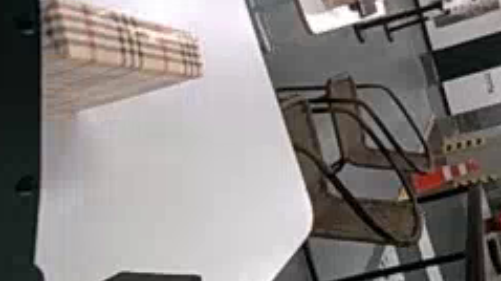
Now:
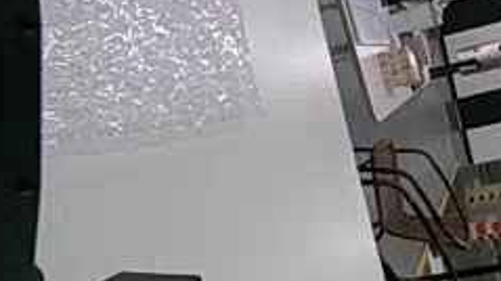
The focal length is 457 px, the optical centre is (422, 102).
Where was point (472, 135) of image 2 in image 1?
[449, 86]
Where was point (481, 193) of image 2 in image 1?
[458, 141]
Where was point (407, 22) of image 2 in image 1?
out of view
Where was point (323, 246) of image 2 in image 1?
[206, 87]
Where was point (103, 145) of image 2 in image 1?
out of view
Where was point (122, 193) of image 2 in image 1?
out of view
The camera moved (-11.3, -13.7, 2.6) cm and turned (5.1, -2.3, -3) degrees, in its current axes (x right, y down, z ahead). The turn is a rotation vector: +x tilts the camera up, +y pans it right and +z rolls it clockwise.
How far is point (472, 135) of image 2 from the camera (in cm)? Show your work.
Same point in image 1: (449, 86)
Lens distortion: small
With the camera's turn undone = (449, 86) rotated by (-5.1, 2.3, 3) degrees = (467, 129)
Shift in y = 129 - 135 = -6 px, too small to triangulate
Depth ≈ 1013.2 cm
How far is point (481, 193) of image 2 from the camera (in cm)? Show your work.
Same point in image 1: (458, 141)
Lens distortion: small
With the camera's turn undone = (458, 141) rotated by (-5.1, 2.3, 3) degrees = (474, 185)
Shift in y = 185 - 193 = -8 px, too small to triangulate
Depth ≈ 802.2 cm
